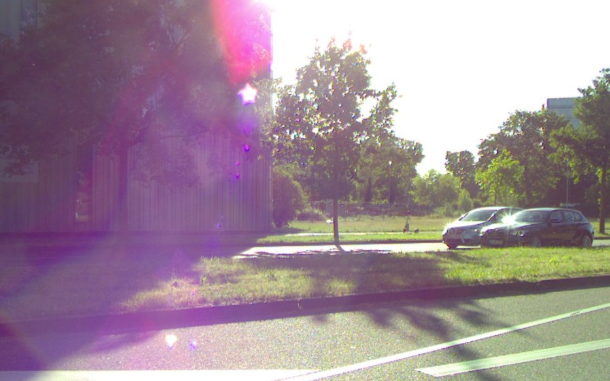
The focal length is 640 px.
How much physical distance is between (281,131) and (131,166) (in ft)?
28.3

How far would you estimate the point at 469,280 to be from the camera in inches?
419

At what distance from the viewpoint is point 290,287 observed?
339 inches

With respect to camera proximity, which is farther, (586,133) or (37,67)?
(586,133)

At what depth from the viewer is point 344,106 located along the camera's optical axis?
2788 cm

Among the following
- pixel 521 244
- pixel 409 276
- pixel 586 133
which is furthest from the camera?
pixel 586 133

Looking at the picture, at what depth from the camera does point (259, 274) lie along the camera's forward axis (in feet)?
32.8

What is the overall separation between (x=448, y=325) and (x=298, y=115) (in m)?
20.9

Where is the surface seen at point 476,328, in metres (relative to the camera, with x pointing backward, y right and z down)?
(-7.47, 1.89, 1.49)

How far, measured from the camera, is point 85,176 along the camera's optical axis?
95.6 ft

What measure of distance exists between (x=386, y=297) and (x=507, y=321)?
1.81m

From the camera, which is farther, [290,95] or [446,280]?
[290,95]

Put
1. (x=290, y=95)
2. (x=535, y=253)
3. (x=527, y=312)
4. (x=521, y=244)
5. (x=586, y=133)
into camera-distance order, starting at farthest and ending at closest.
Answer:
1. (x=586, y=133)
2. (x=290, y=95)
3. (x=521, y=244)
4. (x=535, y=253)
5. (x=527, y=312)

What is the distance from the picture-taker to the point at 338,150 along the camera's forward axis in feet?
93.7

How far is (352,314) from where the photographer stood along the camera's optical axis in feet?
25.9

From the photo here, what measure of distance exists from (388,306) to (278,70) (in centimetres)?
1598

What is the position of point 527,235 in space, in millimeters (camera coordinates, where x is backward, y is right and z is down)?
(-21295, 6919, 1376)

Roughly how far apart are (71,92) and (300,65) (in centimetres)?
1184

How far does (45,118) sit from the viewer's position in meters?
20.8

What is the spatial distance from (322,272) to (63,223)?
70.4 ft

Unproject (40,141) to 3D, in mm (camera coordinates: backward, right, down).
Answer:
(-20679, -8878, -1576)

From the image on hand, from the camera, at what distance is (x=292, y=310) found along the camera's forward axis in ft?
26.3

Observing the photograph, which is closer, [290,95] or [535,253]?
[535,253]
